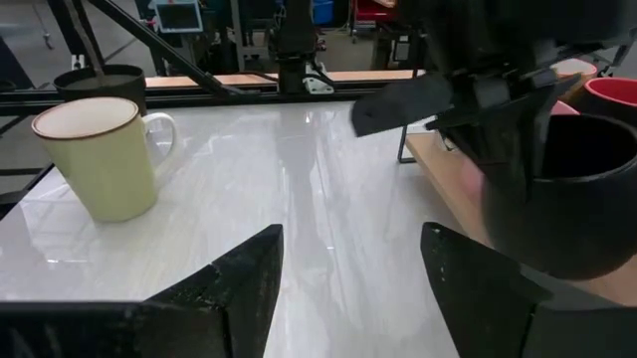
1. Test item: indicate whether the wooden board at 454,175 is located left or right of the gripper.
Right.
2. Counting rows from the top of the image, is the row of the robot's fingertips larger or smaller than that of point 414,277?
The row number is smaller for the robot's fingertips.
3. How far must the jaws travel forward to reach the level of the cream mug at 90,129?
That'd be 20.9 cm.
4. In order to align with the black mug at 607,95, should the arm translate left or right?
The answer is right.
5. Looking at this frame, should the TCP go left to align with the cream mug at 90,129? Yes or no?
yes
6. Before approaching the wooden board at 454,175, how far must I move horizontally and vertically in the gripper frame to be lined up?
The gripper should go 14.5 cm to the right and 7.0 cm down.
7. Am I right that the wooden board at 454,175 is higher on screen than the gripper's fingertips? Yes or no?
Yes.
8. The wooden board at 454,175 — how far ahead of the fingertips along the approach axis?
25.9 cm along the approach axis.
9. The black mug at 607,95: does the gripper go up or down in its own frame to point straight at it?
In the gripper's own frame, the vertical direction toward the black mug at 607,95 is up.
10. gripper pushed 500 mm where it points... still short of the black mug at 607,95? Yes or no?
no
